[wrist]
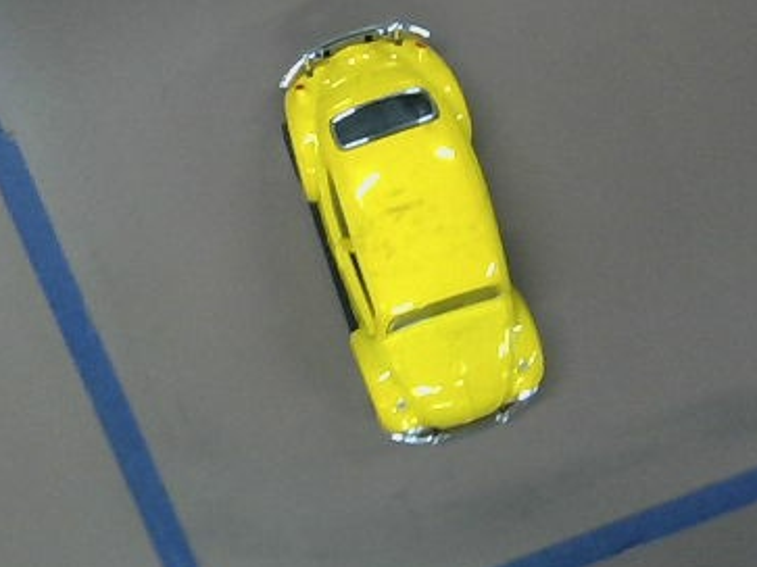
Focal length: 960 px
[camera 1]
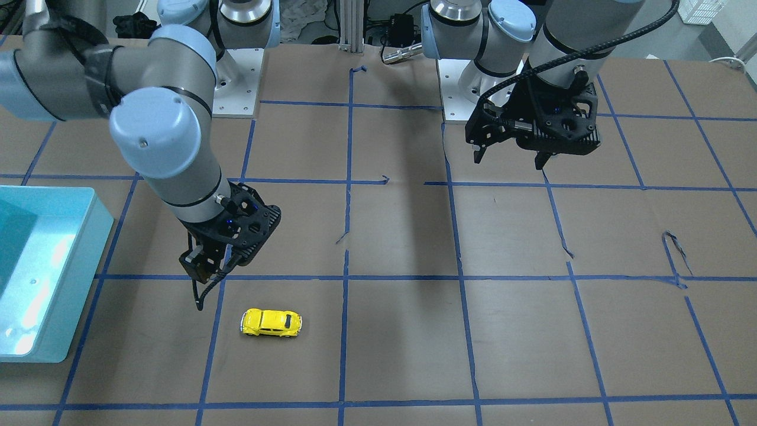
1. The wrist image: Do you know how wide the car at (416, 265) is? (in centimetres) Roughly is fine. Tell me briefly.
4 cm wide.
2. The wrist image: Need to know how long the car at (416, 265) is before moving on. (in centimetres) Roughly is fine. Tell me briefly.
I make the car at (416, 265) about 11 cm.
